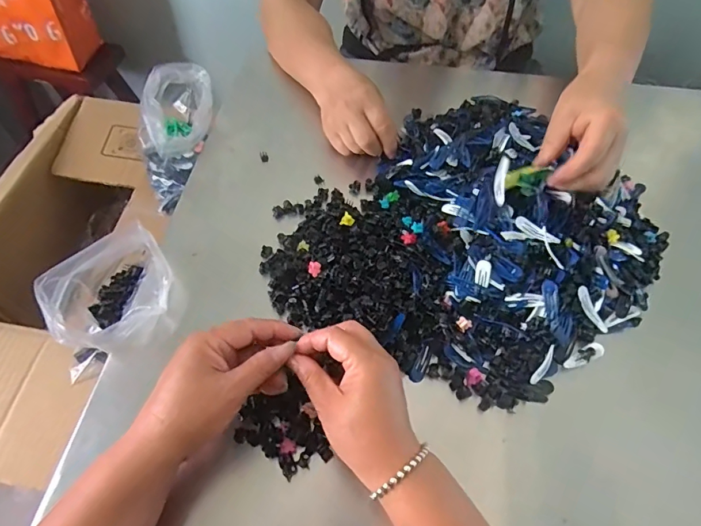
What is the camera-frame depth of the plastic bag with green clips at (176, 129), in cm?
58.2
